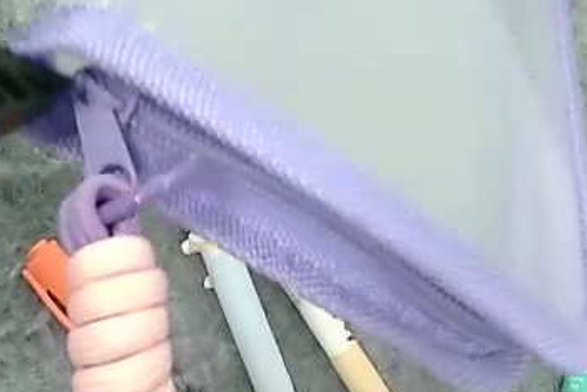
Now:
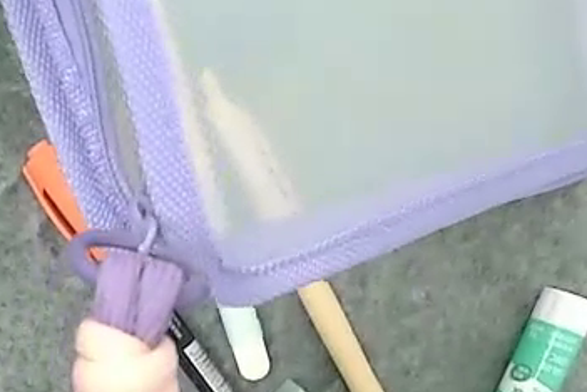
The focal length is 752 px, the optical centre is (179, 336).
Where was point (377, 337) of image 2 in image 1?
out of view
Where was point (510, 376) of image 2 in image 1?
out of view
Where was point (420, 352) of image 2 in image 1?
out of view
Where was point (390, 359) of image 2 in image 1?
out of view
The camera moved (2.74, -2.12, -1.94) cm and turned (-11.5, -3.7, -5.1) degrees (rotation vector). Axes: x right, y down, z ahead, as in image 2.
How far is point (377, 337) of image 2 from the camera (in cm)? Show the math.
Same point in image 1: out of view, so can't triangulate
Depth by eye ~ 28.0 cm
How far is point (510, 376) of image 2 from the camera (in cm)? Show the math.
Same point in image 1: out of view, so can't triangulate
Depth by eye ~ 28.3 cm
